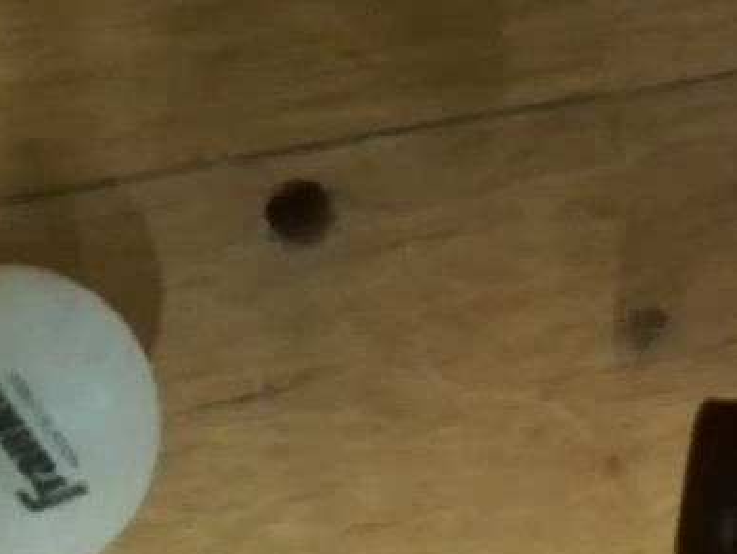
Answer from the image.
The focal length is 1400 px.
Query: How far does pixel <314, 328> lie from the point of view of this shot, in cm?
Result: About 19.6 cm
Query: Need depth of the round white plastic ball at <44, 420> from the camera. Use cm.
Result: About 16.1 cm
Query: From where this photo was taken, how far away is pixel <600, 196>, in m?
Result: About 0.195 m
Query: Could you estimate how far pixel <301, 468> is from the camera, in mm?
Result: About 203 mm
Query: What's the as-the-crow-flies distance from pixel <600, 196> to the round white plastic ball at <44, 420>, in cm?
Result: About 8.0 cm
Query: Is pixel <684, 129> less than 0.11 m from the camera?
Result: Nope
